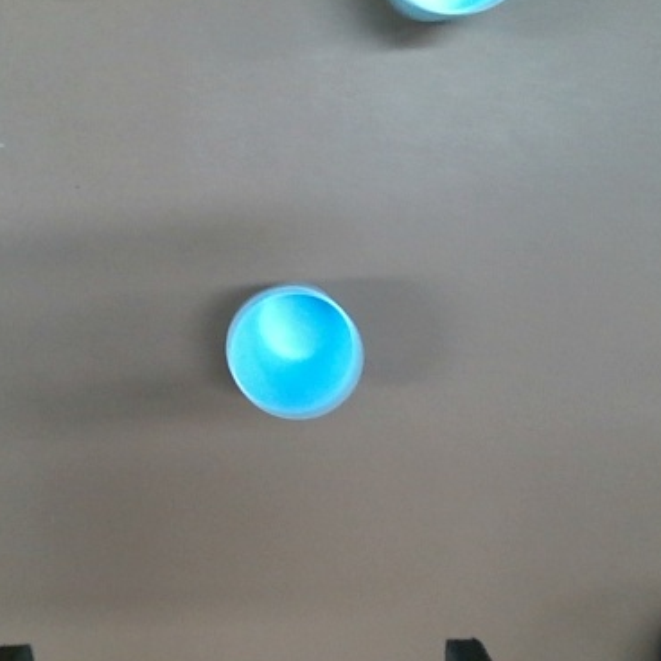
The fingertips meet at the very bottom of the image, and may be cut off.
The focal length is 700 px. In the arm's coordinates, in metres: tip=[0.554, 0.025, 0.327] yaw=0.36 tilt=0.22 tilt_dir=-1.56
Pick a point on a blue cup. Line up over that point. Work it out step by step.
Blue cup: pixel (295, 356)
Spot straight below the gripper: (303, 339)
Gap right in the picture ≈ -0.006 m
Gap up in the picture ≈ -0.012 m
Picture right, in the arm's axes = (cos(yaw), sin(yaw)) = (cos(0.36), sin(0.36)) = (0.936, 0.352)
Picture up, in the arm's axes = (-sin(yaw), cos(yaw)) = (-0.352, 0.936)
Move = gap right · picture right + gap up · picture up = -0.006 · (0.936, 0.352) + (-0.012) · (-0.352, 0.936) = (-0.001, -0.013) m
Target = tip + move = (0.554, 0.025) + (-0.001, -0.013) = (0.553, 0.012) m
Distance to move = √((-0.001)² + (-0.013)²) = 0.013 m
Lined up before moving (within 0.02 m)? 0.013 < 0.02, so yes
